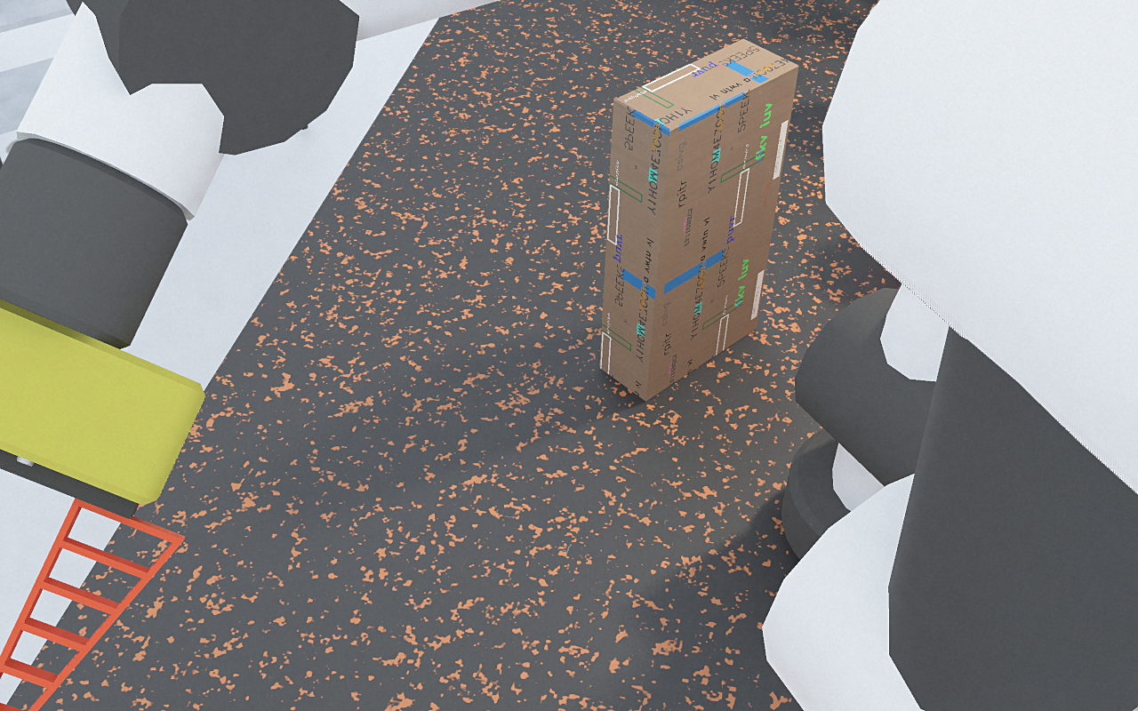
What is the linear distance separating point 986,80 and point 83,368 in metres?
0.27

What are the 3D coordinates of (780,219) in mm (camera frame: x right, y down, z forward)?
(145, -94, 857)

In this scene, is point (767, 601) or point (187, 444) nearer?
point (767, 601)

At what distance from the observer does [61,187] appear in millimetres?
372

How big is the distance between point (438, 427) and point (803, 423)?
20.7 cm

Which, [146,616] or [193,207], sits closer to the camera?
[193,207]

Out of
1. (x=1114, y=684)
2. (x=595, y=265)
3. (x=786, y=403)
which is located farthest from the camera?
(x=595, y=265)

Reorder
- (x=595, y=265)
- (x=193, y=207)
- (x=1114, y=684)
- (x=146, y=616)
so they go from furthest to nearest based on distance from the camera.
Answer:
(x=595, y=265), (x=146, y=616), (x=193, y=207), (x=1114, y=684)

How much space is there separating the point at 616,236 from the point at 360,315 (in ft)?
0.62

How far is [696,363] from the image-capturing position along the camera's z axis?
29.08 inches

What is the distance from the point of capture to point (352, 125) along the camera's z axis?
2506mm

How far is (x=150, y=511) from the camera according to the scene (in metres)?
0.65

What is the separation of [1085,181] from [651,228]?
0.41 metres

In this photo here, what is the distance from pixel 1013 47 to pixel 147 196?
0.26 meters

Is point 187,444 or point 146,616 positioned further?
point 187,444

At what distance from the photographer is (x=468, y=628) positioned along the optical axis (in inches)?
23.63

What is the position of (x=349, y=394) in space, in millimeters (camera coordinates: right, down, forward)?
(-126, 22, 719)

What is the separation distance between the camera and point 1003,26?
25.2 cm

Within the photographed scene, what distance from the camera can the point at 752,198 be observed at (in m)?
0.69

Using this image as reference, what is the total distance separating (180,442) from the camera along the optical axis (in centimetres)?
38.8

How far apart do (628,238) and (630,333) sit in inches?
2.47

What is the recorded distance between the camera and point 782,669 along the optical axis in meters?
0.43

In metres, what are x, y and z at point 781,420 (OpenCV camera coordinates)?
(0.121, 0.037, 0.711)
